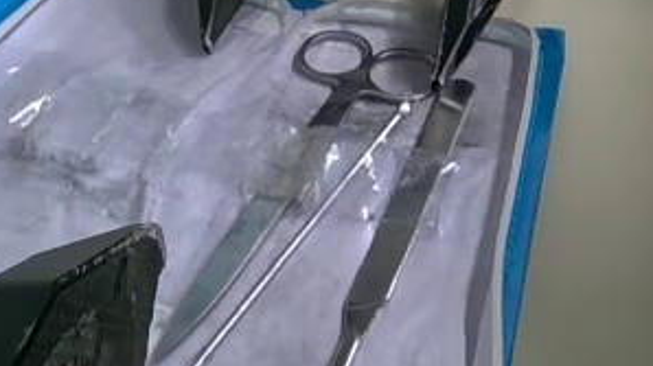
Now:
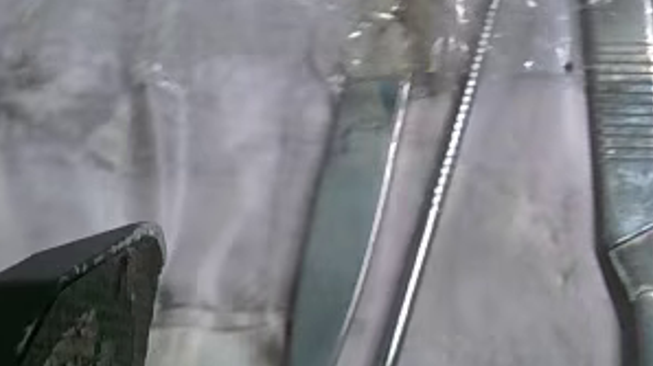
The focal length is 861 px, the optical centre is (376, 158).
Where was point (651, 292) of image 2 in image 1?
[355, 334]
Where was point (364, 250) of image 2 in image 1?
[227, 287]
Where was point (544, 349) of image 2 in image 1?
[293, 348]
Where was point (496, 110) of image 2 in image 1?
[323, 232]
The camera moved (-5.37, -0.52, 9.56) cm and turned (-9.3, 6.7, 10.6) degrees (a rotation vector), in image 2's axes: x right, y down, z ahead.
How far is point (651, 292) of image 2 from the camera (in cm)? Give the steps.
Match in image 1: (355, 334)
Lens distortion: small
Corrected for the turn = (355, 334) rotated by (9.3, -6.7, -10.6) degrees = (275, 203)
Parallax in x = 275 − 651 = -376 px
Pixels from centre = 275 − 376 = -101 px
Depth = (focal length × move right − pixels from centre × move ahead) / parallax = (861 × (-5.37) − (-101) × 9.56) / (-376) = (-4623.57 − (-965.56)) / (-376) = -3658.01 / (-376) = 9.7 cm
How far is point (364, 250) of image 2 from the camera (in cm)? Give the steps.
Match in image 1: (227, 287)
Lens distortion: small
Corrected for the turn = (227, 287) rotated by (9.3, -6.7, -10.6) degrees = (138, 183)
Parallax in x = 138 − 364 = -226 px
Pixels from centre = 138 − 376 = -238 px
Depth = (focal length × move right − pixels from centre × move ahead) / parallax = (861 × (-5.37) − (-238) × 9.56) / (-226) = (-4623.57 − (-2275.28)) / (-226) = -2348.29 / (-226) = 10.4 cm
